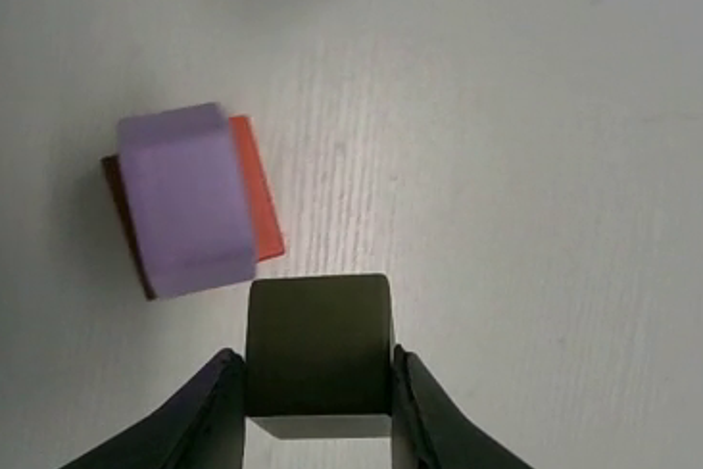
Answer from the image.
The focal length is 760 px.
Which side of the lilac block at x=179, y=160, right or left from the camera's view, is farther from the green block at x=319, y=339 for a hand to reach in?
left
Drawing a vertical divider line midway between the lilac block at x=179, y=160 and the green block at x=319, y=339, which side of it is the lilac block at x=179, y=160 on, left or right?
left
